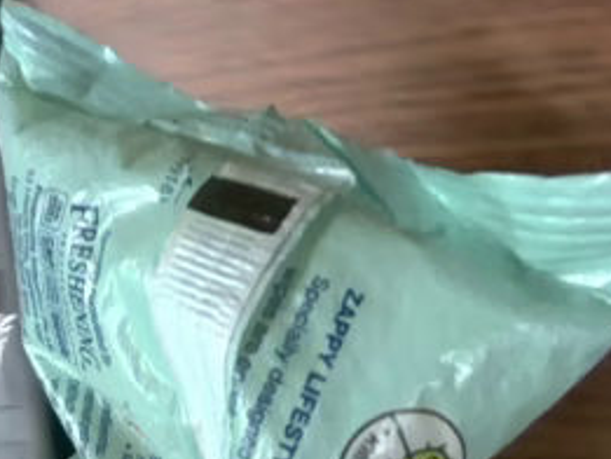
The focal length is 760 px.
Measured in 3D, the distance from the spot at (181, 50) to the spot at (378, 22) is 4 centimetres.
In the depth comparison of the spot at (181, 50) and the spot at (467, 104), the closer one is the spot at (467, 104).
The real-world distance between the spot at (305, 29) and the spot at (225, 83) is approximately 2 centimetres.
